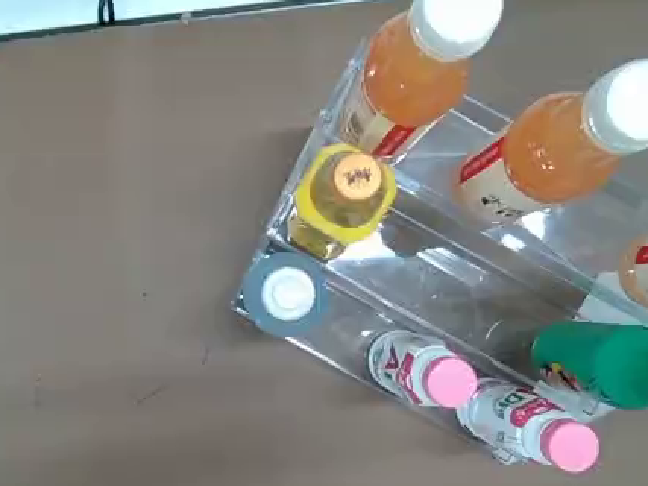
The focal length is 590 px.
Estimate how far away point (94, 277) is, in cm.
65.9
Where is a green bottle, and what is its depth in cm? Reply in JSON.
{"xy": [632, 366], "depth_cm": 42.0}
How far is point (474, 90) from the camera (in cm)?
64.0
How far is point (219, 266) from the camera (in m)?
0.65
